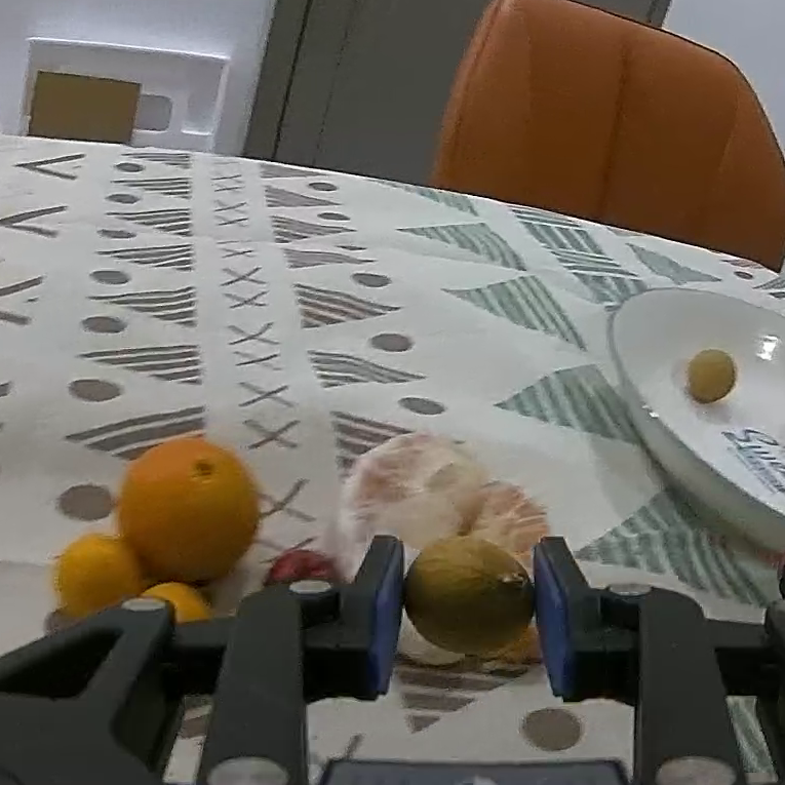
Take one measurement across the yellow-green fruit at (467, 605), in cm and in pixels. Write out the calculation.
True size ~ 2.2 cm
Opposite edges: (458, 655), (481, 538)
Size in the image = sqrt((481 - 458)**2 + (655 - 538)**2) = 119 px
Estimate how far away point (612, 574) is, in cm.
25.2
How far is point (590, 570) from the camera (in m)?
0.25
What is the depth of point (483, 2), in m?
1.55
